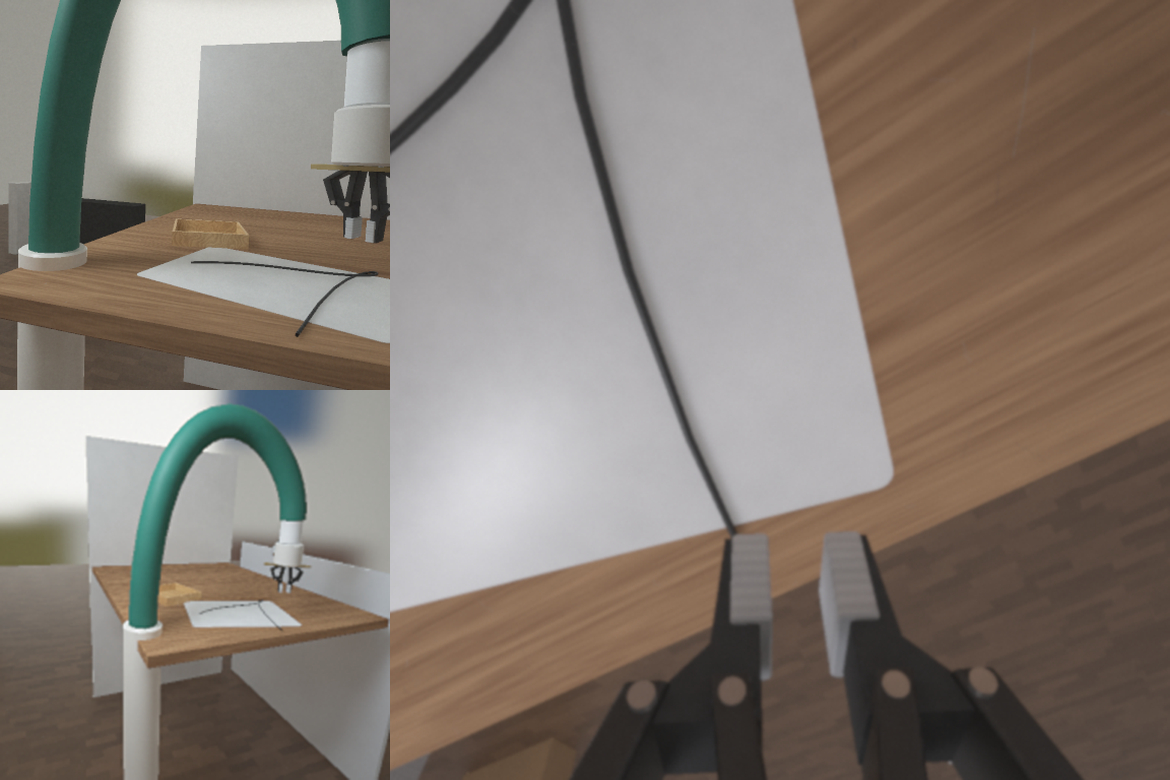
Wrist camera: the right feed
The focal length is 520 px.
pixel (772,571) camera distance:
24.1 centimetres
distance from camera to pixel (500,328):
17.1 centimetres
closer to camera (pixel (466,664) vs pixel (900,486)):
pixel (900,486)
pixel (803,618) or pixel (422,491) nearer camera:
pixel (422,491)
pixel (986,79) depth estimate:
14.5 centimetres
